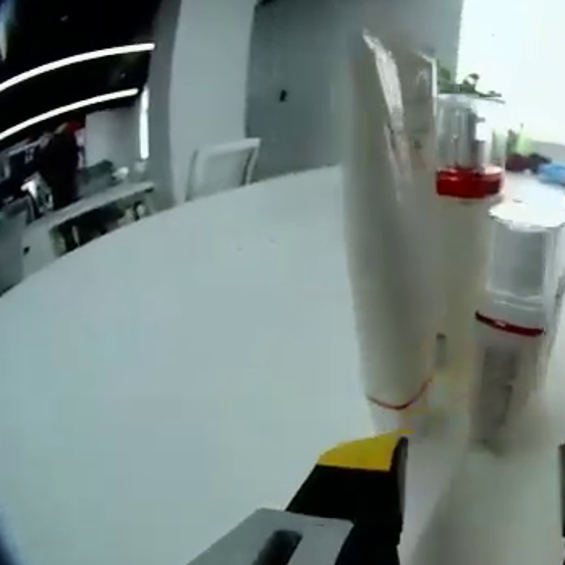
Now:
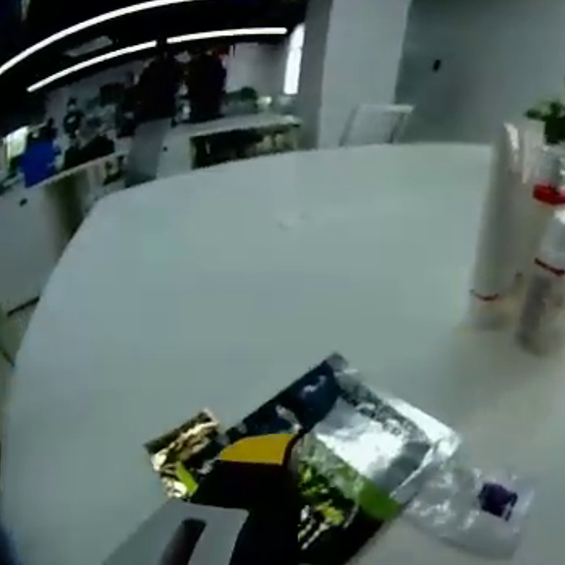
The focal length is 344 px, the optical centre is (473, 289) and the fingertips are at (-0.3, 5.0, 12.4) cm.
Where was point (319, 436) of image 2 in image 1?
out of view
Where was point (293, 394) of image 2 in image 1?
out of view
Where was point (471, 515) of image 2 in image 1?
out of view
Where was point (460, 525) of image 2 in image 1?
out of view
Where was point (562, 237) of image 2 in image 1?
[520, 264]
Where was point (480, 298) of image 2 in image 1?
[388, 408]
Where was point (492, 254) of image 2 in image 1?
[385, 327]
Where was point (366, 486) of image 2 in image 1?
out of view
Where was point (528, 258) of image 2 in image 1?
[457, 307]
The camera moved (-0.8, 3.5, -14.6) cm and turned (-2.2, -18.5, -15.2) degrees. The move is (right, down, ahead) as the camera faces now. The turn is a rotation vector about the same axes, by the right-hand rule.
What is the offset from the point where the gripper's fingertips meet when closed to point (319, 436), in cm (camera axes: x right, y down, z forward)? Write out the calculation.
Match in image 1: out of view, so can't triangulate
Depth ≈ 19.0 cm
Right of the camera ≈ -9.9 cm
Down from the camera ≈ 9.4 cm
From the fingertips = (right, down, depth) - fingertips = (-9.9, 9.4, 19.0) - (-0.3, 5.0, 12.4) = (-9.6, 4.4, 6.6) cm
Between the fingers? no
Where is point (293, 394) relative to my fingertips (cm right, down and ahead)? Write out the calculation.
Match in image 1: out of view, so can't triangulate
Depth ≈ 21.1 cm
Right of the camera ≈ -12.7 cm
Down from the camera ≈ 7.4 cm
From the fingertips = (right, down, depth) - fingertips = (-12.7, 7.4, 21.1) - (-0.3, 5.0, 12.4) = (-12.4, 2.4, 8.7) cm
Between the fingers? no
